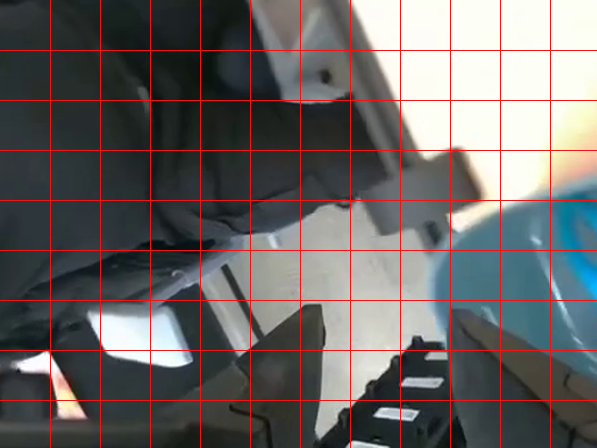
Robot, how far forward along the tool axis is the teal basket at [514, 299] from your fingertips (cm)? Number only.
5.6
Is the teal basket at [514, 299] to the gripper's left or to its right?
right
